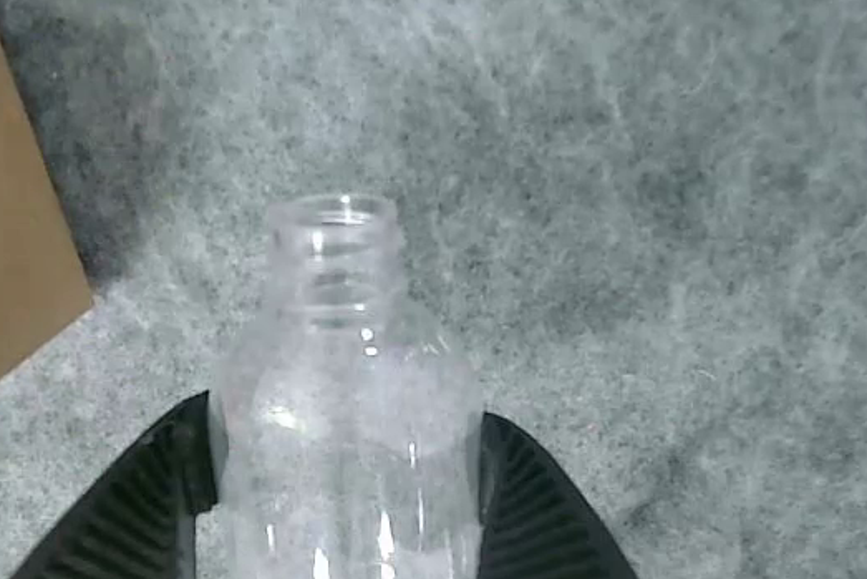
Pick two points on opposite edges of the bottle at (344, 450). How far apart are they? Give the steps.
Actual size ≈ 4.2 cm
Endpoints: (226, 450), (476, 450)
Size in pixels = 476 - 226 = 250 px
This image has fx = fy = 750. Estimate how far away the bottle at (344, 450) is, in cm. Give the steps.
Distance = focal length · actual size / size in pixels = 750 · 4.2 / 250 = 12.6 cm
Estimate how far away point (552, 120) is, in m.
0.135
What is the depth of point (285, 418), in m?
0.125
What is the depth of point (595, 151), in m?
0.137
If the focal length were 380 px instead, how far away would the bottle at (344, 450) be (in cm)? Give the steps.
Distance = focal length · actual size / size in pixels = 380 · 4.2 / 250 = 6.4 cm
